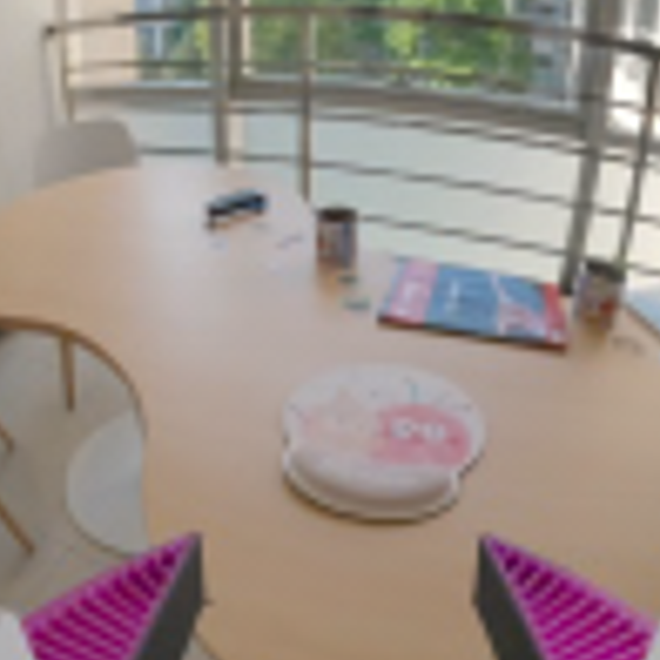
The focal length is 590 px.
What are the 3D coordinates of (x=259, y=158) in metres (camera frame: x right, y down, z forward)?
(-0.312, -0.755, 2.510)

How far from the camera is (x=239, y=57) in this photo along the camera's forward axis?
2307mm

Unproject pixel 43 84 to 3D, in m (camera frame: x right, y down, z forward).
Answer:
(-1.396, -1.193, 2.445)

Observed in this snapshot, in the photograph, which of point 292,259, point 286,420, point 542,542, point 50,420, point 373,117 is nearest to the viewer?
point 542,542

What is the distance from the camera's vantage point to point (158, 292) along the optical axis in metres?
0.923

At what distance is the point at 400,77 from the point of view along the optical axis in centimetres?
211.1

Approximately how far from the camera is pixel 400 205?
7.678 feet

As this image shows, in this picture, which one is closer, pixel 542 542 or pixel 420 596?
pixel 420 596

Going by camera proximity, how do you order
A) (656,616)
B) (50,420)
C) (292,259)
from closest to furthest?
(656,616)
(292,259)
(50,420)

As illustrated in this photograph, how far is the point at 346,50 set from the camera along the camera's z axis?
82.91 inches

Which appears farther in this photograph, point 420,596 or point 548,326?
point 548,326

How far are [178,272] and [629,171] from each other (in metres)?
1.749

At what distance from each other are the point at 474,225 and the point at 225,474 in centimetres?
190.1

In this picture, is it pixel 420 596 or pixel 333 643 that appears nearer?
pixel 333 643

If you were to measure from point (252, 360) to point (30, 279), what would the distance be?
0.499 metres

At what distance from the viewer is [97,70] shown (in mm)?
2550

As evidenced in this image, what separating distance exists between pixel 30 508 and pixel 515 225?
197.4 centimetres

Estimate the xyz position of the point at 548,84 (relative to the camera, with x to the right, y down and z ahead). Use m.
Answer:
(0.801, -0.903, 1.928)

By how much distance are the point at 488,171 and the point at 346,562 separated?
1.934 m

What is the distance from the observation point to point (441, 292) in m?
0.917

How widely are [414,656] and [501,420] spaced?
323 millimetres

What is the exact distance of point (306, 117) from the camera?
221.6 centimetres

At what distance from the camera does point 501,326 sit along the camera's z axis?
832mm
